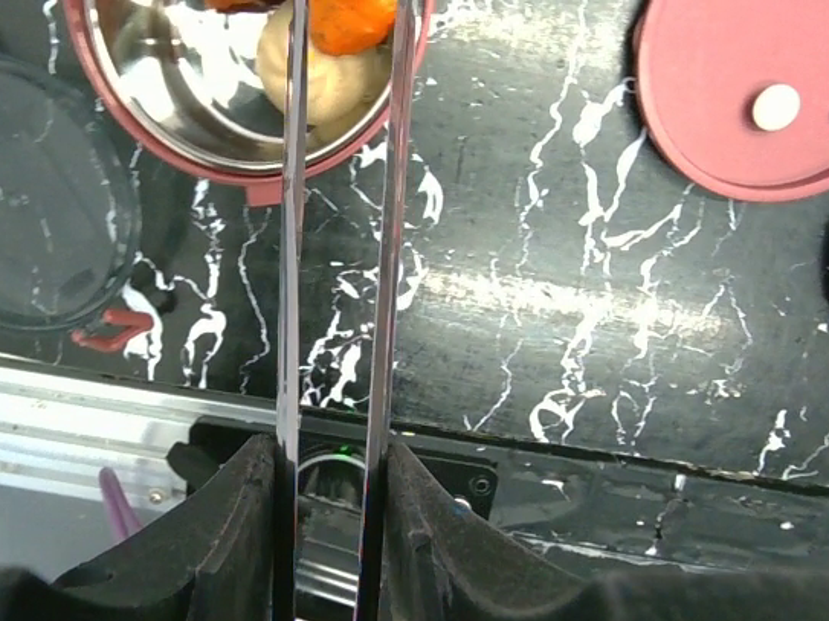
the food seen at column 344, row 77 ahead of fingertips along the tool axis - 225 millimeters
